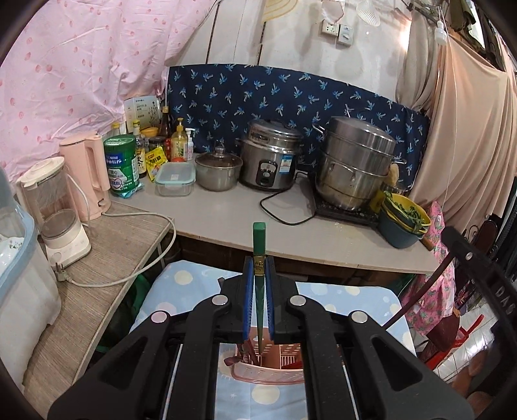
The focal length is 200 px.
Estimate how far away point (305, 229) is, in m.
0.639
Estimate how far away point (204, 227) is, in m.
0.564
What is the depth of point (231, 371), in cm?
27.4
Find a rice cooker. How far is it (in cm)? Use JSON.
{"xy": [271, 146], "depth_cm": 70.0}
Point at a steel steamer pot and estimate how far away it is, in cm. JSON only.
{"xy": [356, 159], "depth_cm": 59.0}
